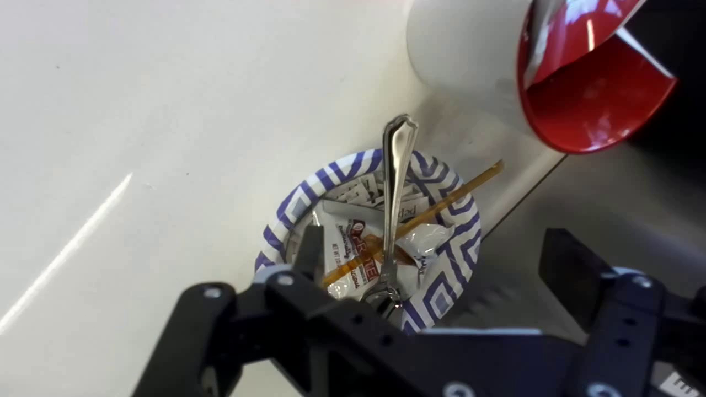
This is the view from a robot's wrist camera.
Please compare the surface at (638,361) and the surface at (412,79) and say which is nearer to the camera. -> the surface at (638,361)
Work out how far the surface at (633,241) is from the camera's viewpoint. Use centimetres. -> 29.6 centimeters
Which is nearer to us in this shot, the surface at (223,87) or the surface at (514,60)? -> the surface at (514,60)
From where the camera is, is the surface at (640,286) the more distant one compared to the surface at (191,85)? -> nope
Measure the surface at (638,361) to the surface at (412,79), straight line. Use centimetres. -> 20.3 centimeters
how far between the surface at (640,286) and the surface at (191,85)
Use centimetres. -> 20.8 centimeters
